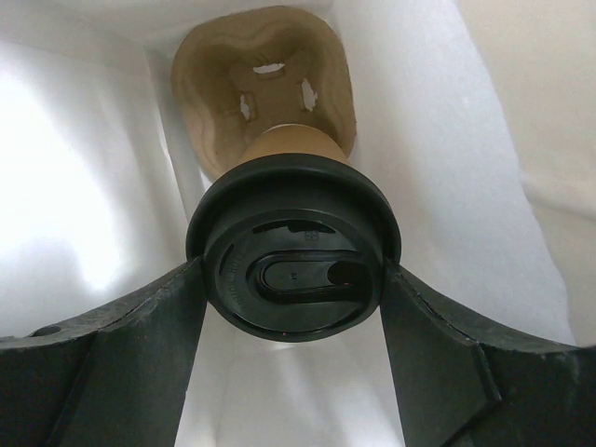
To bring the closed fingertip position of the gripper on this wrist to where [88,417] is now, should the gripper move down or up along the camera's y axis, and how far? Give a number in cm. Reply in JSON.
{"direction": "down", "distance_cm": 2.0}

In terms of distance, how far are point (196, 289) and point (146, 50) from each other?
0.184 meters

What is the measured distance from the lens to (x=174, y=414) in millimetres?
113

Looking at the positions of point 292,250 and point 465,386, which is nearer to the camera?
point 465,386

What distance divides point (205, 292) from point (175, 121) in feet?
0.519

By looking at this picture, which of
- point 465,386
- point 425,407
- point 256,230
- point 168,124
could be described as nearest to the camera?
point 465,386

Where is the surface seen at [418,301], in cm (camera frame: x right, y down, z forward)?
(3.1, 2.1, 9.8)

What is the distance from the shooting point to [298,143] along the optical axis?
0.532ft

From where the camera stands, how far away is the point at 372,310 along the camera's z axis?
0.479ft

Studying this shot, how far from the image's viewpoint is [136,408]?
8.8cm

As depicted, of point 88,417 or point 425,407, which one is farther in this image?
point 425,407

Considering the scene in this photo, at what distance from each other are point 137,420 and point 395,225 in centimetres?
10.4

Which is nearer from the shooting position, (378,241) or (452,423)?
(452,423)

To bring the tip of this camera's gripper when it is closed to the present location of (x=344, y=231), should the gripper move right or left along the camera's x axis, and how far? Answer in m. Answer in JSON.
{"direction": "right", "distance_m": 0.019}

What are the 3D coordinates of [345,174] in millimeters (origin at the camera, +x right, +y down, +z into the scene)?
(14, -17, 130)

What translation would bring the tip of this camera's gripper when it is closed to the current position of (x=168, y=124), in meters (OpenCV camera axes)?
(-0.090, -0.086, 0.105)

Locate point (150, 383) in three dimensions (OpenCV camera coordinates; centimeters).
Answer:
(-4.1, 4.3, 9.6)

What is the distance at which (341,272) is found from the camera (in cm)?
13.7

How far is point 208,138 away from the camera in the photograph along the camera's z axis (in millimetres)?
260

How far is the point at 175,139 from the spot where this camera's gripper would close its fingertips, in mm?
159

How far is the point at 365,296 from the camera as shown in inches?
5.59

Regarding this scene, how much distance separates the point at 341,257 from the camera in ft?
0.433

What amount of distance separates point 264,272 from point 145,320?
52 millimetres

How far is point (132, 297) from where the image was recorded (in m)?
0.100

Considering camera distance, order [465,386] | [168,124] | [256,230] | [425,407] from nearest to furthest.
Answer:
[465,386] < [425,407] < [256,230] < [168,124]

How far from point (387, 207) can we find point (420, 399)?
68 mm
